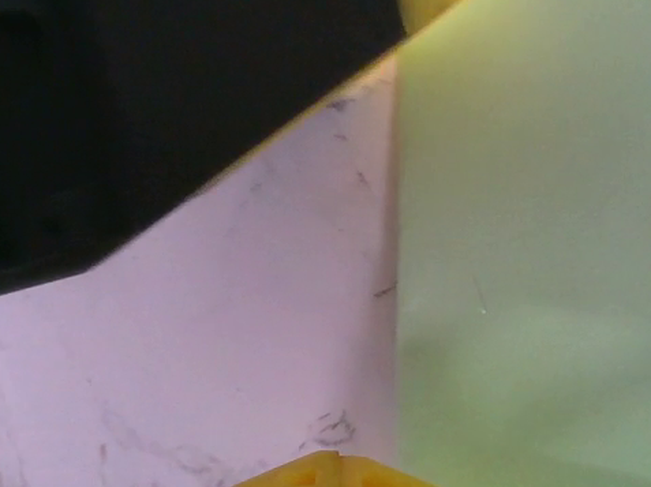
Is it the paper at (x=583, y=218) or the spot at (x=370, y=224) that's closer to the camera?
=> paper at (x=583, y=218)
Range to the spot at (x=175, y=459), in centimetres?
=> 16
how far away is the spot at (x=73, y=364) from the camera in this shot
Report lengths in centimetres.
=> 20
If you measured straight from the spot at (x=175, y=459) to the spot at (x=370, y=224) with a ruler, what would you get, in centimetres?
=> 10
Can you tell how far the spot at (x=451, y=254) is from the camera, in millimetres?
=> 96
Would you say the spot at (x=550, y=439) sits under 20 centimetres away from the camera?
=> Yes.
